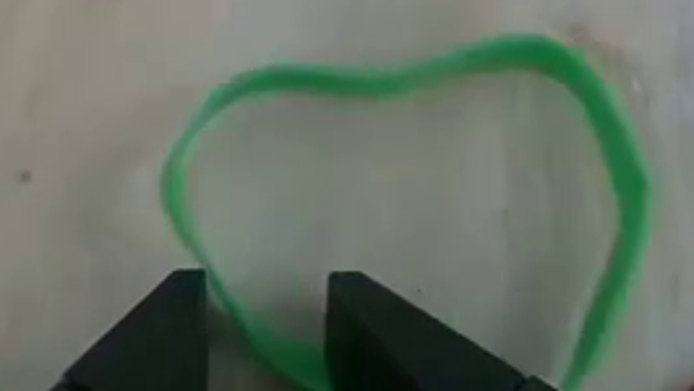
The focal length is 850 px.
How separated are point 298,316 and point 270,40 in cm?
3.9

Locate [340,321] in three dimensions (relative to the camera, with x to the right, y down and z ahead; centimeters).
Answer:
(-0.1, 1.5, 10.4)

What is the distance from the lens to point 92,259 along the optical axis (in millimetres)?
110

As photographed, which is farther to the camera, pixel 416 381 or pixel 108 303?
pixel 108 303

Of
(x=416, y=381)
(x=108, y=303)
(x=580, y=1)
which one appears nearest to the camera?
(x=416, y=381)

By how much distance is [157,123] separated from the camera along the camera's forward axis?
0.380 ft

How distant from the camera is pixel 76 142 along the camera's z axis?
0.11 meters

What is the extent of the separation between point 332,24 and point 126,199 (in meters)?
0.04

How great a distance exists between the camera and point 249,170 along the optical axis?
0.12 m

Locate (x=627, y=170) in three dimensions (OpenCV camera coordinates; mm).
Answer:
(37, -3, 123)

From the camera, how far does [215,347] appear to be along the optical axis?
0.359ft

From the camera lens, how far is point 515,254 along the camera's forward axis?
118 millimetres

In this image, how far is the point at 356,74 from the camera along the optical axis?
0.12 meters

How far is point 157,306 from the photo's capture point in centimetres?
9.0

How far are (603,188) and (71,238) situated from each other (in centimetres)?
7.2
